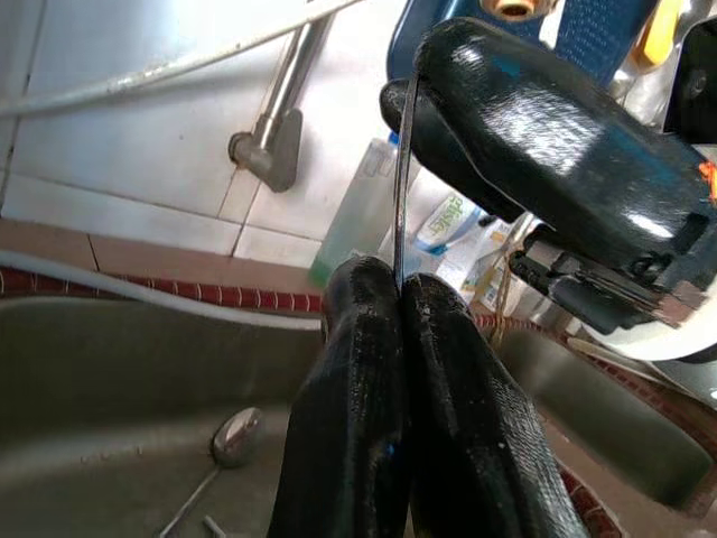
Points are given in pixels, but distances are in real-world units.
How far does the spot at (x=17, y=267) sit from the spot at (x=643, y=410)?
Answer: Approximately 74.8cm
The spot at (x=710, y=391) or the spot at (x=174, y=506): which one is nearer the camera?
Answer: The spot at (x=710, y=391)
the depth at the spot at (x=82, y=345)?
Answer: Approximately 32.0cm
